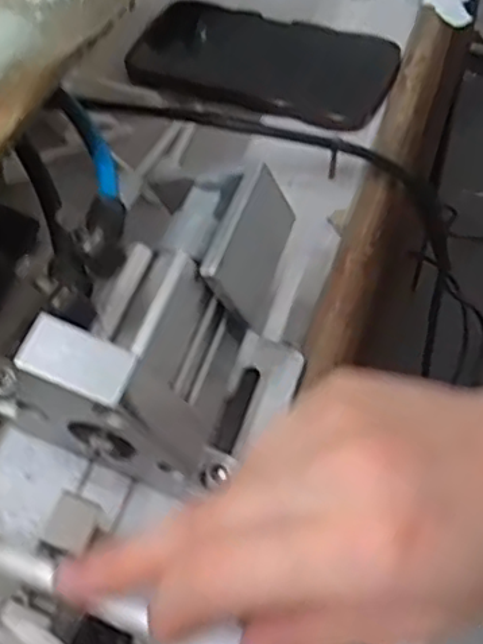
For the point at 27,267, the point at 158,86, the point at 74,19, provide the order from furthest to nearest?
the point at 158,86, the point at 74,19, the point at 27,267

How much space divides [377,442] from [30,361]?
114 millimetres

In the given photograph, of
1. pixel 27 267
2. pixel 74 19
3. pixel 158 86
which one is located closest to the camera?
pixel 27 267

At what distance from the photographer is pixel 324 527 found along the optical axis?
193 millimetres

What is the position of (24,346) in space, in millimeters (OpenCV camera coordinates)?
(-71, 8, 249)

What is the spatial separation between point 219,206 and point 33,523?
5.74 inches

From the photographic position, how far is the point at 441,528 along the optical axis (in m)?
0.193

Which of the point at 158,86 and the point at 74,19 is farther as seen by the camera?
the point at 158,86

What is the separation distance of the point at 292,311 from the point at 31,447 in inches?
5.83

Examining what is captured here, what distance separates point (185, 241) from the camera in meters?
0.310

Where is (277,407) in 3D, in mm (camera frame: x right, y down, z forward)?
(16, 37, 338)

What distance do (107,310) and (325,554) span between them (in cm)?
12.3

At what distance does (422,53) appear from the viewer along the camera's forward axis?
0.464 m

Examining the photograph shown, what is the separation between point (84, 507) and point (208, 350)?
0.241 ft

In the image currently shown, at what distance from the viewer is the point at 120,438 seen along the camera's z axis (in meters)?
0.273

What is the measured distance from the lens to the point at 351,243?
385 mm

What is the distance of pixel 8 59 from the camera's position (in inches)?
10.55

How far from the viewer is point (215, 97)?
0.472 metres

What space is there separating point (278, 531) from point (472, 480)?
0.052 metres

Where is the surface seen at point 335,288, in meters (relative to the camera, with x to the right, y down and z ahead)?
(0.046, -0.017, 0.375)

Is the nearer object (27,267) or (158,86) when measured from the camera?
(27,267)

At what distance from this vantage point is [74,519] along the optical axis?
0.873ft
